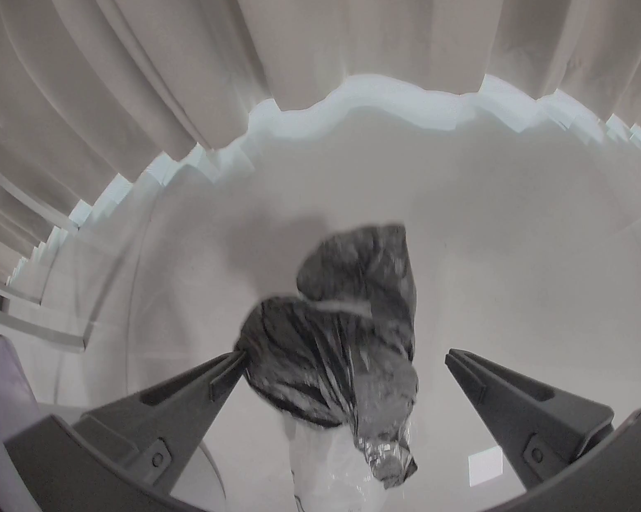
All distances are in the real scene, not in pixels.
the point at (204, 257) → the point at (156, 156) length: 28.6 centimeters.
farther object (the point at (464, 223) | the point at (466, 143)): The point at (466, 143).
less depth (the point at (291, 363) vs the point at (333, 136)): The point at (291, 363).
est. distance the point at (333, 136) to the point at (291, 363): 30.2 centimeters.
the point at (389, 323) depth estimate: 9.3 centimeters.
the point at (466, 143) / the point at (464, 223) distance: 14.5 centimeters.
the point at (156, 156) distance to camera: 34.8 centimeters.
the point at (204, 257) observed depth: 25.4 centimeters.
